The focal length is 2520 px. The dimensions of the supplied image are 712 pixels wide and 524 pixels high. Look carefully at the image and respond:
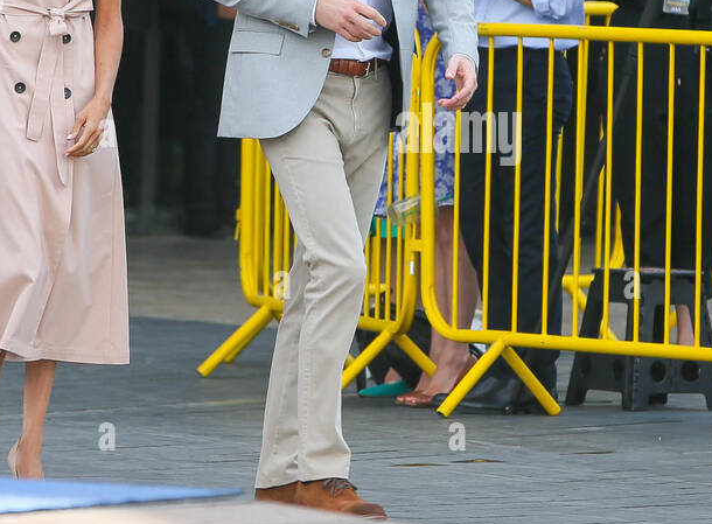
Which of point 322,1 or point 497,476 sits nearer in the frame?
point 322,1

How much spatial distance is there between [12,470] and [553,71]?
2.68 metres

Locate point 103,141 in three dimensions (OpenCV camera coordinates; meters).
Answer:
(-0.66, -0.31, 6.62)

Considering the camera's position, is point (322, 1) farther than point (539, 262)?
No

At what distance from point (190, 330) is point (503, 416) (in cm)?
222

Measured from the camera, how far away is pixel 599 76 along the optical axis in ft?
28.2

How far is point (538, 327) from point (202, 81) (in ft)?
16.9

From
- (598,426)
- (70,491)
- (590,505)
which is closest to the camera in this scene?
(70,491)

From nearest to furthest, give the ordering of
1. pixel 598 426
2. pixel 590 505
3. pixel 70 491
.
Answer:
pixel 70 491 → pixel 590 505 → pixel 598 426

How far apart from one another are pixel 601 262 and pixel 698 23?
89 cm

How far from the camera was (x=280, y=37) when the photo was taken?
629 cm

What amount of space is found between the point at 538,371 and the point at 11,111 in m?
2.81

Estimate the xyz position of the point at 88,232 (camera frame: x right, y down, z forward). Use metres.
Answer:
(-0.70, -0.08, 6.64)

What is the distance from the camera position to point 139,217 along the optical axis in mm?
13604

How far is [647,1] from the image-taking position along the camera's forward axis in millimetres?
8461

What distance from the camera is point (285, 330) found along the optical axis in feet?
21.1

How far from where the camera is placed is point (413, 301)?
8.76 metres

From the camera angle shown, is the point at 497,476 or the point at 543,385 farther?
the point at 543,385

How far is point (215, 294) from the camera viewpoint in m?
11.5

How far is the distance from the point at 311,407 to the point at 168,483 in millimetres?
802

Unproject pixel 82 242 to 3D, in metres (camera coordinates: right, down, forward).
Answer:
(-0.71, -0.05, 6.61)

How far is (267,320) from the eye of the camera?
30.7 ft

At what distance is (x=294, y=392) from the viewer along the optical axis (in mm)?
6379
